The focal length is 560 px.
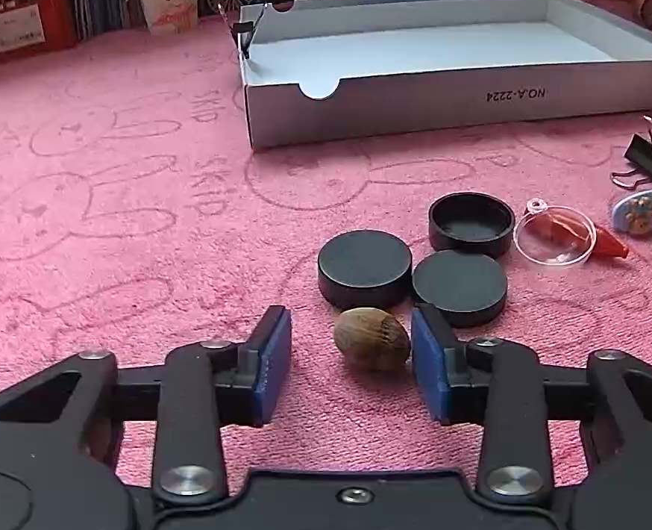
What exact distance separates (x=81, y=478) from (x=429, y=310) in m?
0.095

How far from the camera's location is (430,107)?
287 millimetres

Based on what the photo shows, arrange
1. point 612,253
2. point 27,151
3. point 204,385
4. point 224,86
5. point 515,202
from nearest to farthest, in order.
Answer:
point 204,385
point 612,253
point 515,202
point 27,151
point 224,86

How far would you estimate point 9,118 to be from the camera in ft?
1.217

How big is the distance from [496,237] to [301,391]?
9.2 cm

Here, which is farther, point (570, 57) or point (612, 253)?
point (570, 57)

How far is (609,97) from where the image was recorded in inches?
11.79

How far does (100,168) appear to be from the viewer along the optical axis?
29.0cm

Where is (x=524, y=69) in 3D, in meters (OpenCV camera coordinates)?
(0.110, -0.106, 0.280)

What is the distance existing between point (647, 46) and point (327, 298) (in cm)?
33.8

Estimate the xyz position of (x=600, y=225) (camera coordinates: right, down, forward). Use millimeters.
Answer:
(118, -14, 218)

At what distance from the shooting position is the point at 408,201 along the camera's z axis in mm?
243

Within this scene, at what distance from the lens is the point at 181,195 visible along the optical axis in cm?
26.1

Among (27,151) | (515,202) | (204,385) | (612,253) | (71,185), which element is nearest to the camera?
(204,385)

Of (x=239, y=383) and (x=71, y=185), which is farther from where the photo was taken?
(x=71, y=185)

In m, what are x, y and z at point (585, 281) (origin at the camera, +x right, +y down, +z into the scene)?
(0.097, 0.008, 0.193)

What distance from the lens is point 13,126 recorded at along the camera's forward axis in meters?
0.356

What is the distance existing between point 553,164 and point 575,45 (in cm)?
23.8

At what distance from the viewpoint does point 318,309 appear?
19.4 centimetres

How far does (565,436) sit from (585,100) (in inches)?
9.11

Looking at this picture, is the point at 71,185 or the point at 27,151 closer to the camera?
the point at 71,185

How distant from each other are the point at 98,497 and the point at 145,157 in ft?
0.861

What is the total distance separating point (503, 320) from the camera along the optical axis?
0.182m
